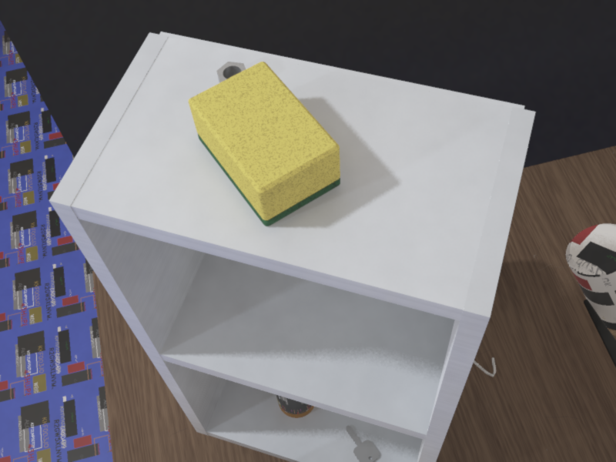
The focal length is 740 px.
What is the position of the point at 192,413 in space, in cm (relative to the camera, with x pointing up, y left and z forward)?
(-20.5, 12.9, 82.7)

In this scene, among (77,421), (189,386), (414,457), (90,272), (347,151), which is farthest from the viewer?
(90,272)

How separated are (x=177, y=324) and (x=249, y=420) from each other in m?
0.25

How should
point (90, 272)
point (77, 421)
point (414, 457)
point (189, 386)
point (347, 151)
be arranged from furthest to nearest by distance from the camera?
1. point (90, 272)
2. point (77, 421)
3. point (414, 457)
4. point (189, 386)
5. point (347, 151)

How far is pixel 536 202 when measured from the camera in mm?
1045

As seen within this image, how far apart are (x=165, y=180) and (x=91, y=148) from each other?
59 mm

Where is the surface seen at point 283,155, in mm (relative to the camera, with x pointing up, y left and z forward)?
(43, 14, 425)

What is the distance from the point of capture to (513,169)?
0.46 m

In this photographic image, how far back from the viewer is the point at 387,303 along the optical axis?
688 millimetres

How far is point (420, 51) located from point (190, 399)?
0.64 metres

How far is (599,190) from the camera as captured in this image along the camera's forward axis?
1049 mm

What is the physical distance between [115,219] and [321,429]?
504 mm

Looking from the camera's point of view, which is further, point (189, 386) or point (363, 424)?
point (363, 424)

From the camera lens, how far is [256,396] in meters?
0.90

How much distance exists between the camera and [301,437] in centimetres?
87.5

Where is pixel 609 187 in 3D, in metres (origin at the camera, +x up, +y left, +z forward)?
(0.062, -0.429, 1.051)

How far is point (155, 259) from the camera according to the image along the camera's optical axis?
24.05 inches

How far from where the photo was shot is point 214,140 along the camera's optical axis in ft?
1.46

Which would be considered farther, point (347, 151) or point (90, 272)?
point (90, 272)

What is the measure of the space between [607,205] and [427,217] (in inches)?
27.06

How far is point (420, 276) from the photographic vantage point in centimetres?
42.4

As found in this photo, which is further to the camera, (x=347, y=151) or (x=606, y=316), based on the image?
(x=606, y=316)

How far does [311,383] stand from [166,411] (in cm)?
33.1
